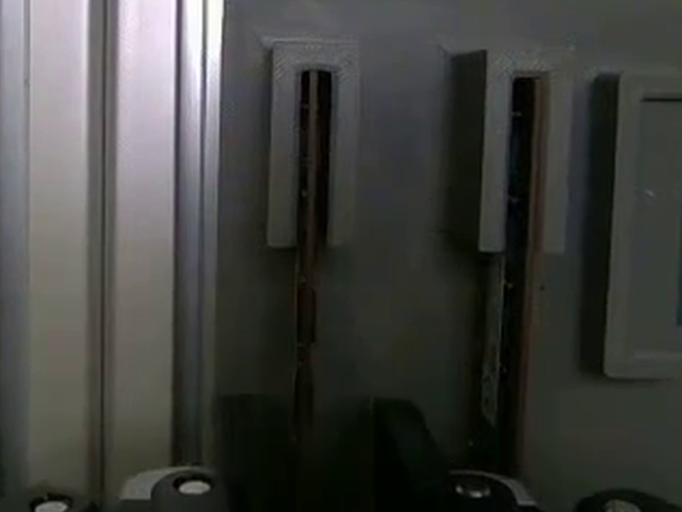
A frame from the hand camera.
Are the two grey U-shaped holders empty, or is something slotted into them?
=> Each of them has a thin, dark strip slotted into it.
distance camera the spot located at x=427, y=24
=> 6.3 in.
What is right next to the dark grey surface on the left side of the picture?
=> Long, silvery metal bars with grooves are next to it on the left.
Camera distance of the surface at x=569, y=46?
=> 6.4 in.
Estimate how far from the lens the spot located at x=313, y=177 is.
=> 5.7 in.
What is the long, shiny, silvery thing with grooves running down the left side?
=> It looks like a grooved metal rail, such as an aluminium profile.
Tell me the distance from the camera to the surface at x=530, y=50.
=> 6.4 in.
